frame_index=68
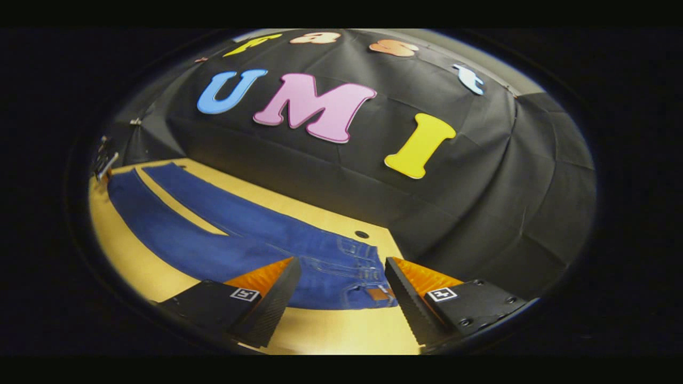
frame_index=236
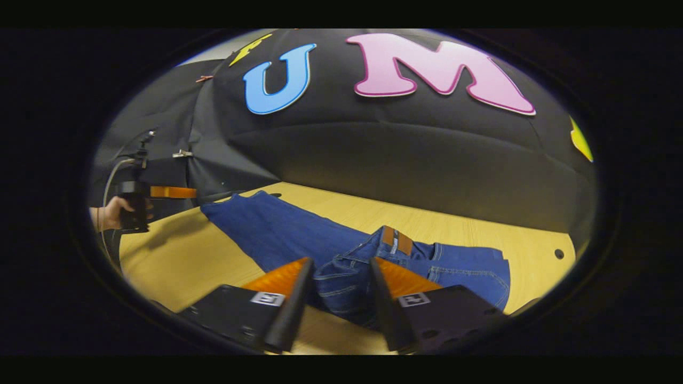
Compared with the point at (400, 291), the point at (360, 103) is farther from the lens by 249 mm.
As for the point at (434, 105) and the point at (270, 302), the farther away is the point at (434, 105).
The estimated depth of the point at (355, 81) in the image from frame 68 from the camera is 516 mm.
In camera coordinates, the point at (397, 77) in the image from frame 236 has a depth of 255 mm.
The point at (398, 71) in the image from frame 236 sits 246 mm from the camera.
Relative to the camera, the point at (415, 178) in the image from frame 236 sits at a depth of 377 mm.
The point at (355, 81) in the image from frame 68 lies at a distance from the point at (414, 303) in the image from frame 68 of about 724 mm.
